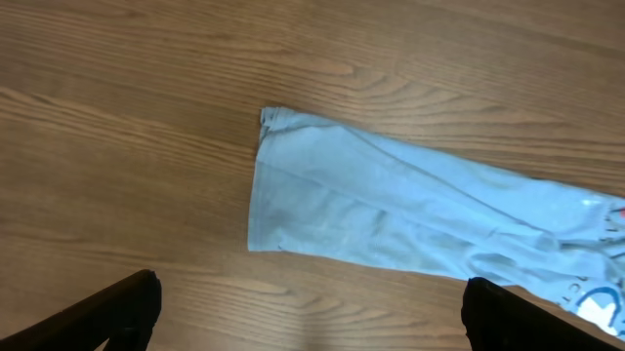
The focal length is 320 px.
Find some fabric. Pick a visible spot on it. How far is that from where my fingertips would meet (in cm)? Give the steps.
Where the fingertips would meet: at (310, 288), depth ≈ 9.5 cm
Fabric: at (367, 200), depth ≈ 38.3 cm
Ahead = object depth - fingertip depth = 38.3 - 9.5 = 28.8 cm
Right of the fingertips ≈ 6.6 cm
Down from the fingertips ≈ -0.5 cm
Total distance = sqrt(ahead^2 + right^2 + down^2) = sqrt(28.8^2 + 6.6^2 + (-0.5)^2) = 29.6 cm
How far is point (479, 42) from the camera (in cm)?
36.7
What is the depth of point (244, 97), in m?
0.376
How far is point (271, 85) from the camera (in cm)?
37.4
